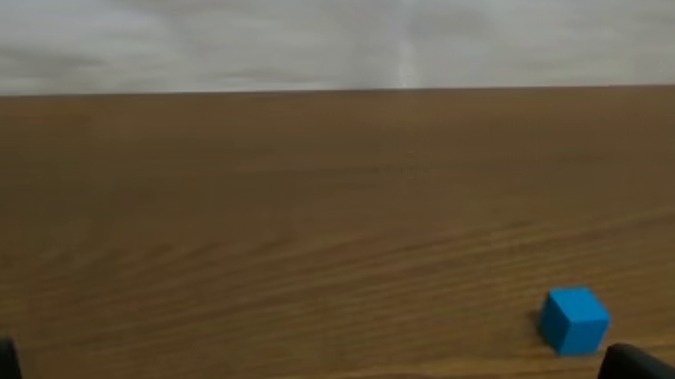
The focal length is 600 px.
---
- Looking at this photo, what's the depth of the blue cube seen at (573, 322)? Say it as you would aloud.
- three hundred forty-five millimetres
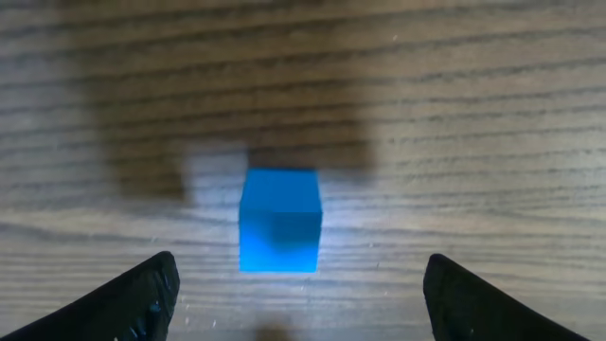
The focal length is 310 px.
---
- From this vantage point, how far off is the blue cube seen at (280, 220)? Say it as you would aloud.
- ninety-eight millimetres
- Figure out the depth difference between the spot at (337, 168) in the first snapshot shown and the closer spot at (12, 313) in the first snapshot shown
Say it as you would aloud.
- one hundred seventy-nine millimetres
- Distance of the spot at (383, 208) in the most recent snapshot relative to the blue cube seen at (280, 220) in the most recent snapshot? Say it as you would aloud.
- fifty-one millimetres
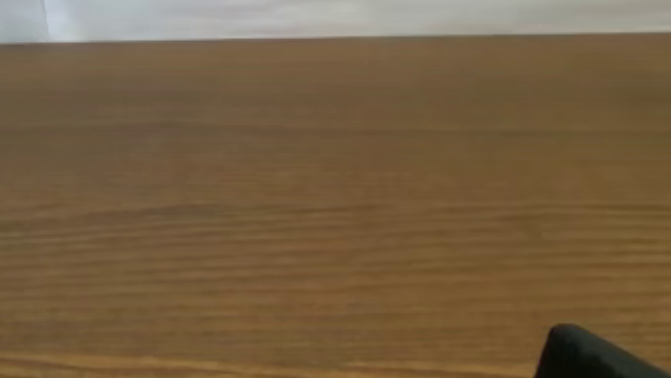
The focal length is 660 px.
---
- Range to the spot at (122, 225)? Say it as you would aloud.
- three hundred ninety millimetres
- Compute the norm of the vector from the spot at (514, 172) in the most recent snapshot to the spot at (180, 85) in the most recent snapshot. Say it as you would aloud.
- two hundred sixty-nine millimetres
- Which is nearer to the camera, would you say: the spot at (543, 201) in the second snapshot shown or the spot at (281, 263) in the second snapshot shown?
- the spot at (281, 263) in the second snapshot shown
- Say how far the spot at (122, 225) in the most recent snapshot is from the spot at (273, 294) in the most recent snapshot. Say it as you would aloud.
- one hundred nine millimetres
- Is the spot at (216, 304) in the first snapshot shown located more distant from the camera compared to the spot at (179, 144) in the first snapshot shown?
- no
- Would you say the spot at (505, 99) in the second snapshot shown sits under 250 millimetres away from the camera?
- yes
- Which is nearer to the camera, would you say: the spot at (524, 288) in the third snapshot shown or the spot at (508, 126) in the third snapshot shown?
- the spot at (524, 288) in the third snapshot shown
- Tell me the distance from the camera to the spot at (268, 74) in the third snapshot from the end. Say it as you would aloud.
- six hundred thirty-eight millimetres
